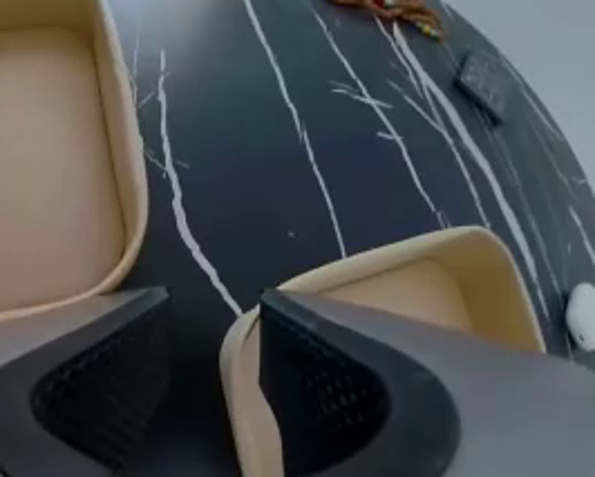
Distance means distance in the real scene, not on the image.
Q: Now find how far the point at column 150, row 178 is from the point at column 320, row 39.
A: 0.194 metres.
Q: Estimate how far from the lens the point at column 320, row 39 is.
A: 0.255 metres.
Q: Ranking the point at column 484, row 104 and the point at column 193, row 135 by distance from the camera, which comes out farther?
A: The point at column 484, row 104.
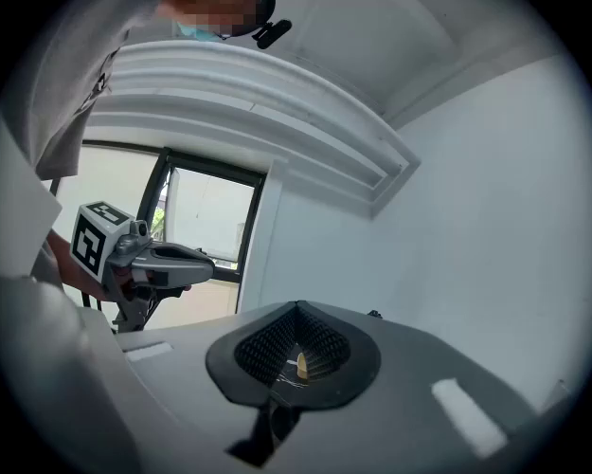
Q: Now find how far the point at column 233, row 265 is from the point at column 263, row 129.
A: 1.191 metres.
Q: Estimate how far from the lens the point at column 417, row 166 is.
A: 0.873 metres.
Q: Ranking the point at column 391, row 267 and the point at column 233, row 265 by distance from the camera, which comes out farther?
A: The point at column 233, row 265.
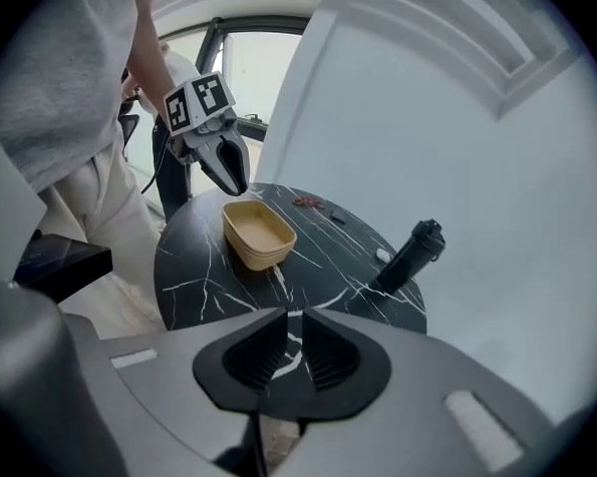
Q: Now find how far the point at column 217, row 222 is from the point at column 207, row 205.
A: 0.089 metres.
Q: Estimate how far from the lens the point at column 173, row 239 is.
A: 0.265 metres.
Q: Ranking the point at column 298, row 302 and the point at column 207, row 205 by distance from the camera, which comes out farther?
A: The point at column 207, row 205.
